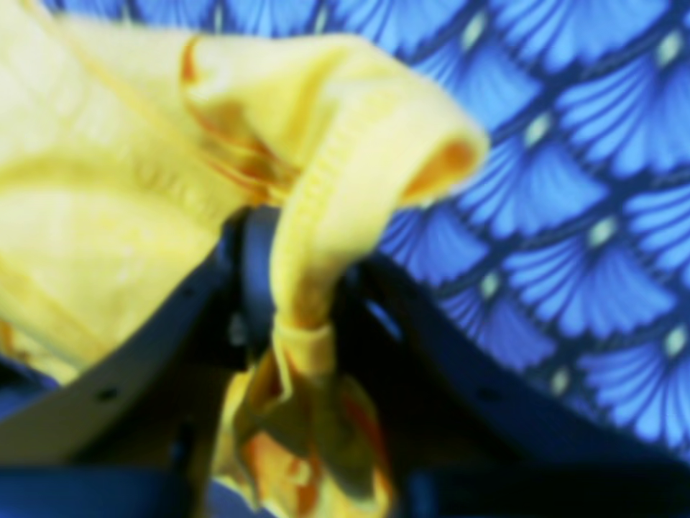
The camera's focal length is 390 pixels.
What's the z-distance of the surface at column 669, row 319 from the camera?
3.8in.
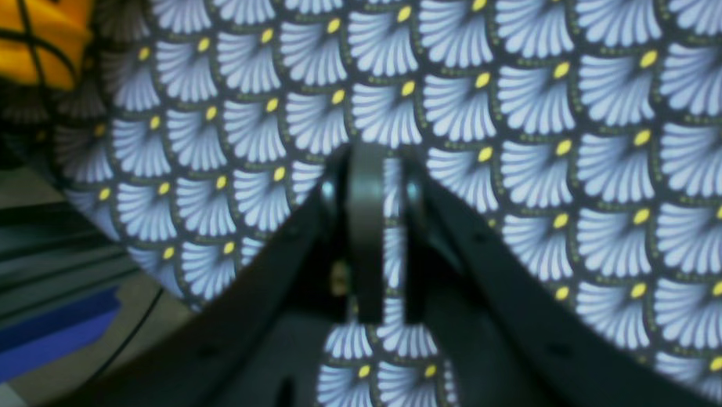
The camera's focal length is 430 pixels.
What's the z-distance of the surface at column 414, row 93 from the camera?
6.3in.
